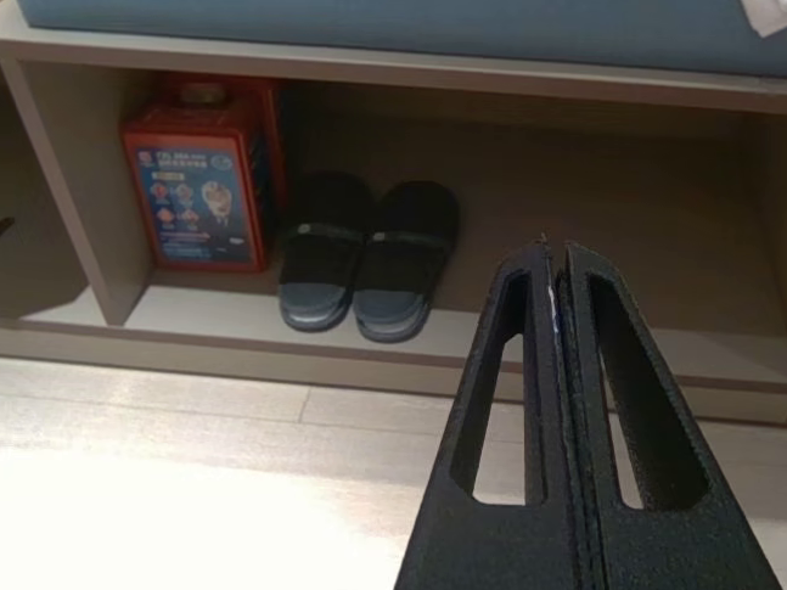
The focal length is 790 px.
The red box @ (198,152) width?

15.2 centimetres

Along the viewing direction, how far away is the red box @ (198,152)?

87.3 centimetres

